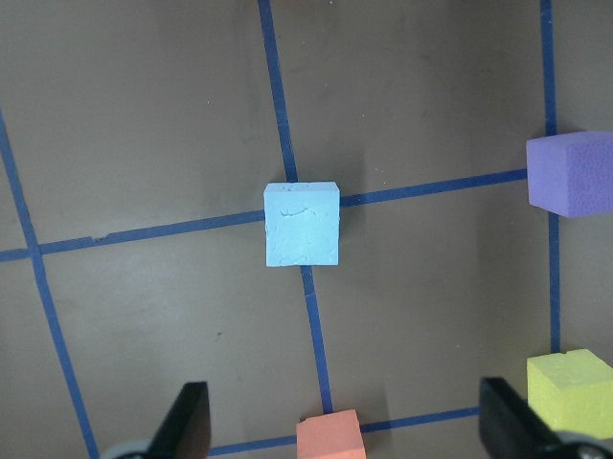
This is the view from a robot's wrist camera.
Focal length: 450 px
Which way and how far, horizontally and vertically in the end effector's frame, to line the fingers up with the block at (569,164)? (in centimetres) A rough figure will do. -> 19 to the right / 9 up
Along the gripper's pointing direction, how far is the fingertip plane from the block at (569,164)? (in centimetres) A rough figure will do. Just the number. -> 19
